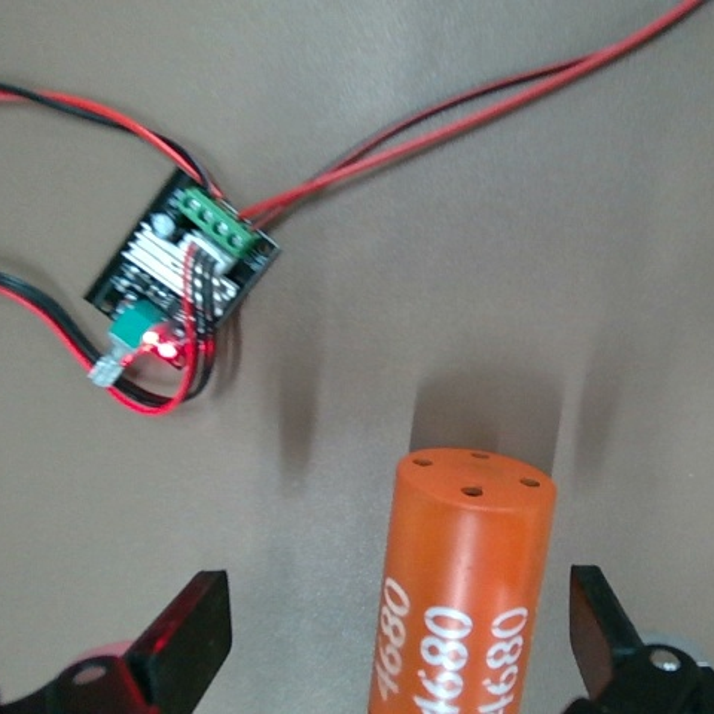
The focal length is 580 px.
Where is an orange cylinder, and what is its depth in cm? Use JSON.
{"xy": [472, 512], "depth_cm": 14.3}
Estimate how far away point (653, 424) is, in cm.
18.1
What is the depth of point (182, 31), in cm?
16.3
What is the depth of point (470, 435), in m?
0.182
